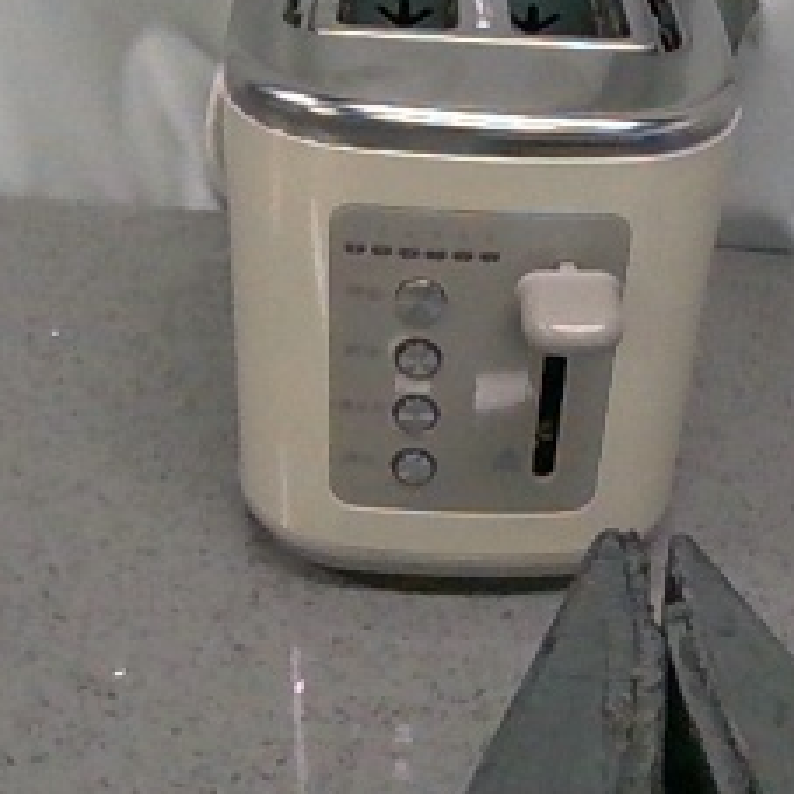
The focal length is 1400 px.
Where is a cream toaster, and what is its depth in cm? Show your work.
Position in the image: (477, 92)
Edges: (229, 215), (715, 215)
Size in the image = 715 - 229 = 486 px
True size ≈ 14.2 cm
Distance from the camera = focal length · true size / size in the image = 1400 · 14.2 / 486 = 40.9 cm
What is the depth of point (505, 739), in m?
0.076
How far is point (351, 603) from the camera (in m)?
0.474
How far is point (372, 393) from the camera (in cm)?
41.9
